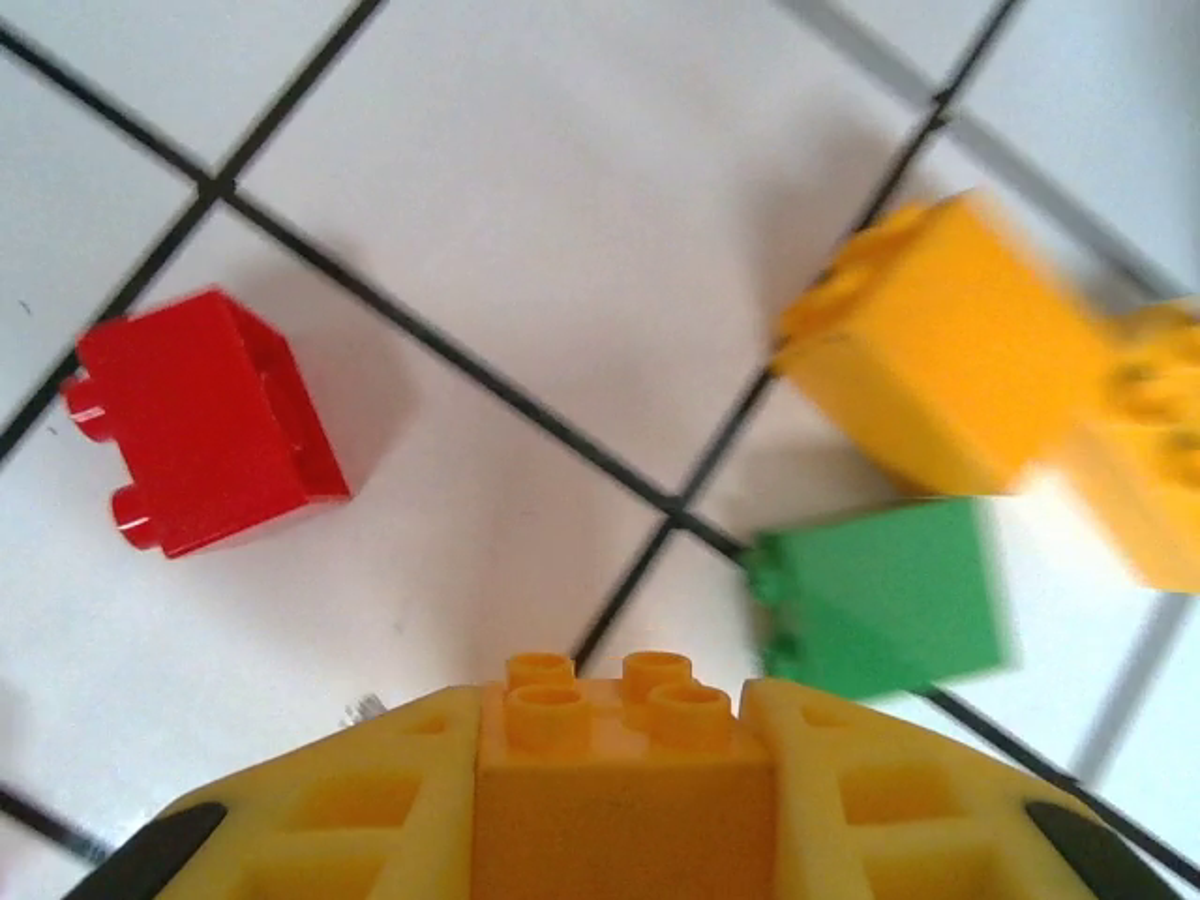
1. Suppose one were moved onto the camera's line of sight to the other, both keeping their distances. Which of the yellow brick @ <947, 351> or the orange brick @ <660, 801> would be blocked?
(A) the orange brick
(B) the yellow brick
B
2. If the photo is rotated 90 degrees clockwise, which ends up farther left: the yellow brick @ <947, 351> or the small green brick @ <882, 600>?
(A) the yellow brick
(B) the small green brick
B
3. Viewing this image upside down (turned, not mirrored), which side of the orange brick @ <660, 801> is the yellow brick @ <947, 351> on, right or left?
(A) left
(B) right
A
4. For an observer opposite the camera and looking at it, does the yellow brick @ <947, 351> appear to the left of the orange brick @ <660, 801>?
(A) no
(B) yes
B
